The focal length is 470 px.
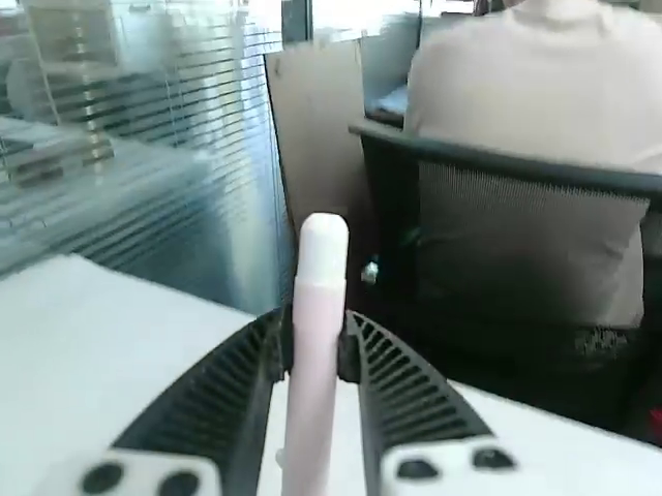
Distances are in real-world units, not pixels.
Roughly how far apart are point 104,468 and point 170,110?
0.878 metres

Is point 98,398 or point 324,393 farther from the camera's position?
point 98,398

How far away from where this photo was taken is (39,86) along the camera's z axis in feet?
2.165

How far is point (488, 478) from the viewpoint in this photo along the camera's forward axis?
7.4cm

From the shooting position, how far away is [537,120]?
1.864 ft

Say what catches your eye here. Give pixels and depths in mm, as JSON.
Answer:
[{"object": "pink pen", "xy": [319, 259], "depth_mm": 130}]

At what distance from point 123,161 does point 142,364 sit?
1.419 feet

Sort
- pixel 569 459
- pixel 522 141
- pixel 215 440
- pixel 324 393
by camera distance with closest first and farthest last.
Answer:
pixel 215 440, pixel 324 393, pixel 569 459, pixel 522 141

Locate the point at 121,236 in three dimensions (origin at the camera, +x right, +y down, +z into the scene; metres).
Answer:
(-0.384, -0.022, 0.823)

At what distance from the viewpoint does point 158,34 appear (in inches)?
31.52

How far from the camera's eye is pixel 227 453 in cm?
8.0

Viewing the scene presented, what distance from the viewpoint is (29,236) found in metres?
0.695

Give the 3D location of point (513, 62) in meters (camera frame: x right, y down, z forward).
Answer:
(0.215, -0.230, 0.579)

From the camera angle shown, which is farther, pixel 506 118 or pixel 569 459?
pixel 506 118

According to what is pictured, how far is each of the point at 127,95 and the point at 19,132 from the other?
185 mm

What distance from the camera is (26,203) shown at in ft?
2.218

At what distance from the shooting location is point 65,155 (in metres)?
0.714

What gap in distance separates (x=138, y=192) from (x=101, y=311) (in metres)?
0.321
